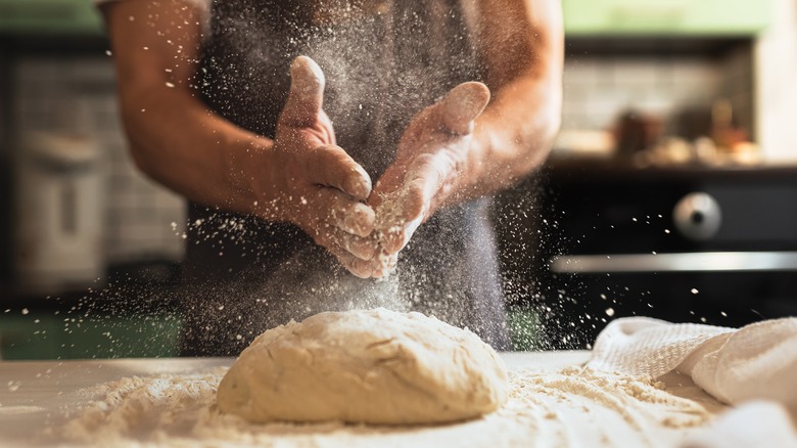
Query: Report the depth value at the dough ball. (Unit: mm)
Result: around 863 mm
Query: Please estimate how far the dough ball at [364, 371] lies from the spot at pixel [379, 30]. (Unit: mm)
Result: around 411 mm
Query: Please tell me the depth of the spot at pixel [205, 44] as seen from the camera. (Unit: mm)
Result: around 1137 mm
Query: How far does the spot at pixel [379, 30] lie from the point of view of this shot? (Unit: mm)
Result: around 1100 mm
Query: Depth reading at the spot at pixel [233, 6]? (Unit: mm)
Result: around 1145 mm
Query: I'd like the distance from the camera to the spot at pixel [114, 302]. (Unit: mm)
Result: around 1115 mm
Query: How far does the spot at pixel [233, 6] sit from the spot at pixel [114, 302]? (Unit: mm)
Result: around 356 mm
